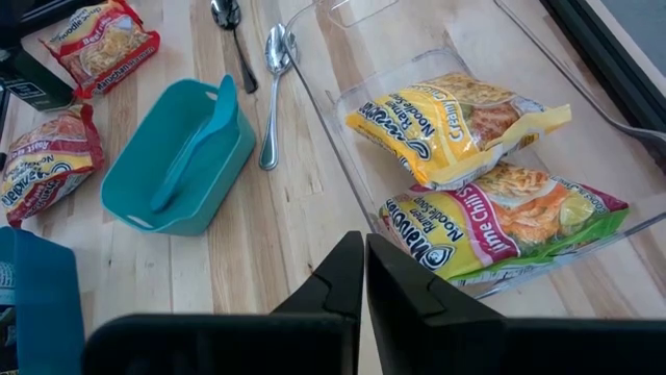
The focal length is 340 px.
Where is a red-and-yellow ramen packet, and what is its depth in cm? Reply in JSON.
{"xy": [56, 155], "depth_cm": 38.4}
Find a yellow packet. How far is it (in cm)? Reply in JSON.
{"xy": [454, 121], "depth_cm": 23.8}
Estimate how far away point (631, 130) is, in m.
0.28
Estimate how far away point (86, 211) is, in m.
0.40
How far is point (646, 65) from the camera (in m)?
0.29
